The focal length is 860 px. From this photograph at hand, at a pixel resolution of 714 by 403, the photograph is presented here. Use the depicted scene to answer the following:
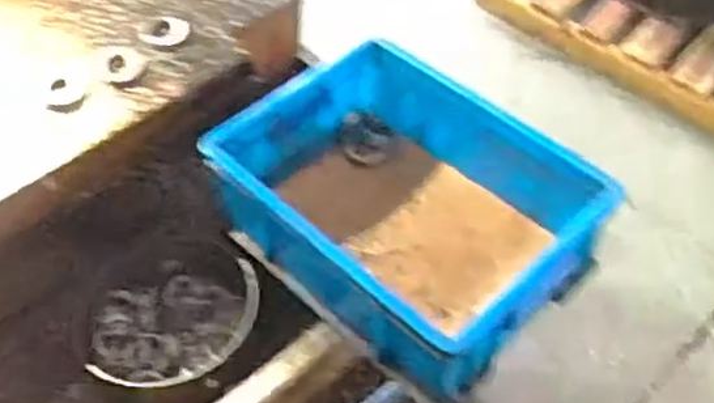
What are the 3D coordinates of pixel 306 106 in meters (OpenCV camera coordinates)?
(-0.057, -0.107, 0.960)

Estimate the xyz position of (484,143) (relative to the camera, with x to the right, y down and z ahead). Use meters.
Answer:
(0.136, -0.064, 0.935)

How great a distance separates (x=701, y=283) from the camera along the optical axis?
1984 millimetres

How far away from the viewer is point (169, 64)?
3.013 ft

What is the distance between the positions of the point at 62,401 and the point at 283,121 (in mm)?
386

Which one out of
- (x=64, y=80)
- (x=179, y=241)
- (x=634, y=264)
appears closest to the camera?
(x=64, y=80)

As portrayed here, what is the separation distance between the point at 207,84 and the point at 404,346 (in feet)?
1.143

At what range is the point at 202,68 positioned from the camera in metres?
0.915

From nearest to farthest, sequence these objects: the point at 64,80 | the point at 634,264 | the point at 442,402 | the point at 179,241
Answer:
1. the point at 442,402
2. the point at 64,80
3. the point at 179,241
4. the point at 634,264

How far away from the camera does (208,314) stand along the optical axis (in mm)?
957

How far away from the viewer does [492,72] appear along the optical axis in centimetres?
238.0

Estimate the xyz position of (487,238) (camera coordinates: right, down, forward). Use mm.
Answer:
(139, 39, 944)

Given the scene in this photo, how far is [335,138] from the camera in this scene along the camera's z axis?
3.319 feet

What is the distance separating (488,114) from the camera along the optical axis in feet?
3.013

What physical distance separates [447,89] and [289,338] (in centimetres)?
31.7

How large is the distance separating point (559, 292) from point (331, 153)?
31.1 cm

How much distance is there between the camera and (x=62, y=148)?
2.786ft

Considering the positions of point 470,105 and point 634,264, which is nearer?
point 470,105

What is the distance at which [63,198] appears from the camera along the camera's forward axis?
2.864 feet

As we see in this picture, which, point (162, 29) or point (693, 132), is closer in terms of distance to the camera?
point (162, 29)

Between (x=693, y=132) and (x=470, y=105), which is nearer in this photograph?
(x=470, y=105)

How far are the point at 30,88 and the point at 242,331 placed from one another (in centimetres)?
33.9

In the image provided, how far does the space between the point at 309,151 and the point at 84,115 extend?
0.871 ft
